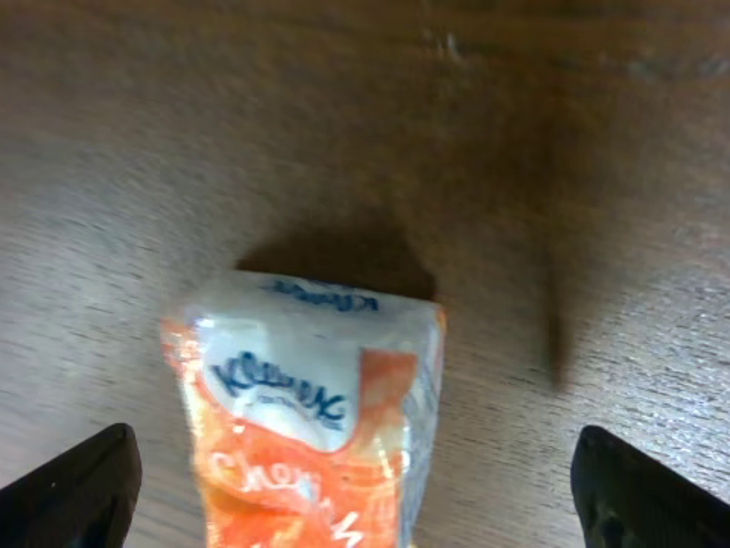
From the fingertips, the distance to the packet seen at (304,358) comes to 0.024 m.
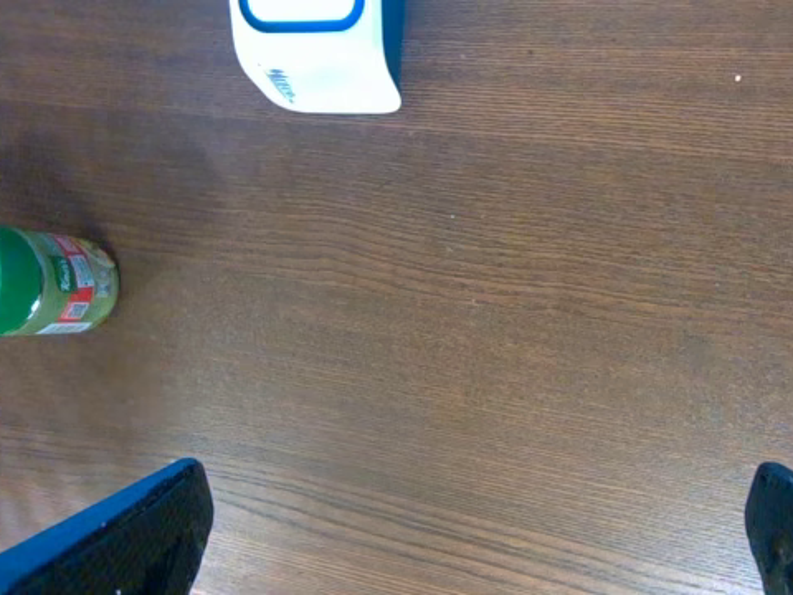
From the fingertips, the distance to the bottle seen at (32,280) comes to 0.344 m.
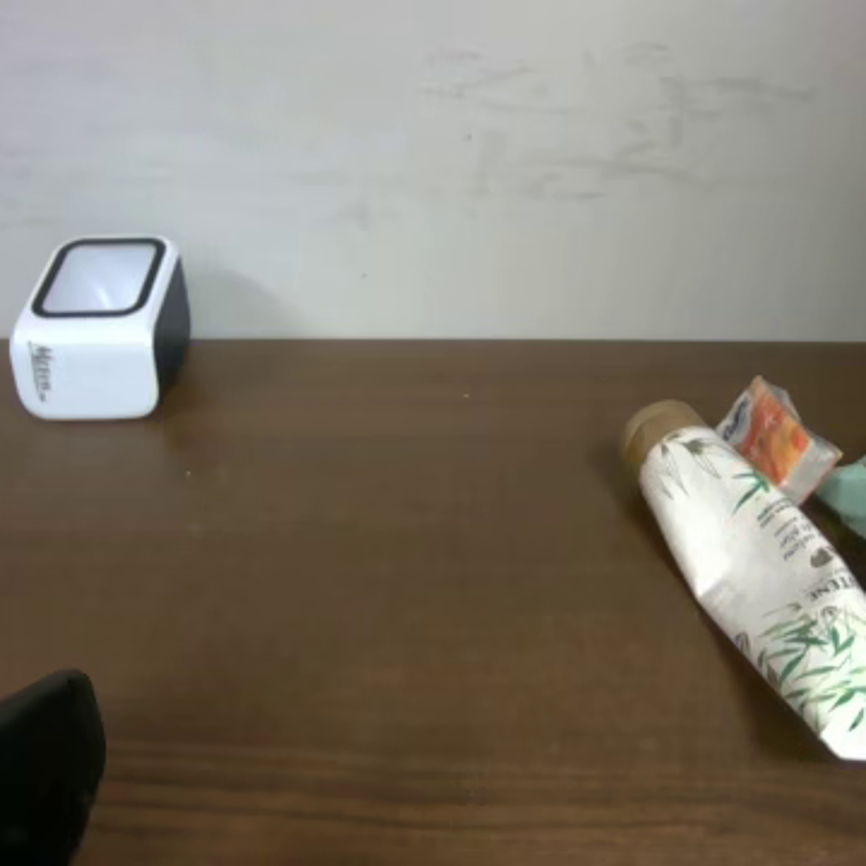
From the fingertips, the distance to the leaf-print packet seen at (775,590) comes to 0.263 m.
